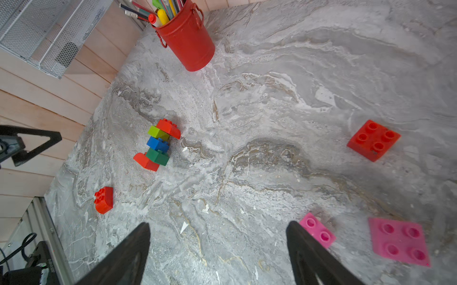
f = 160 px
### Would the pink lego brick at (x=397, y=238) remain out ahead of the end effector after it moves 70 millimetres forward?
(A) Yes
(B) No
(B) No

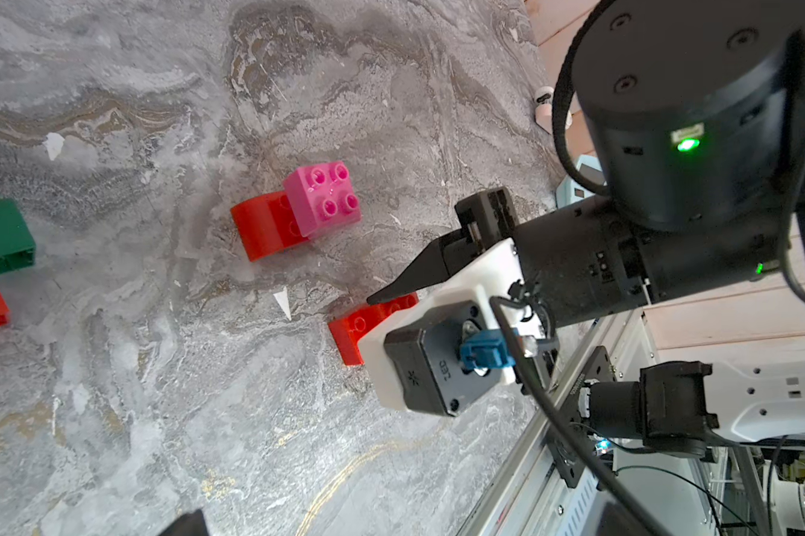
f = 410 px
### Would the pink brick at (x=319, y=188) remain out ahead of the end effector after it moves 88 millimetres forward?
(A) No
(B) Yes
(B) Yes

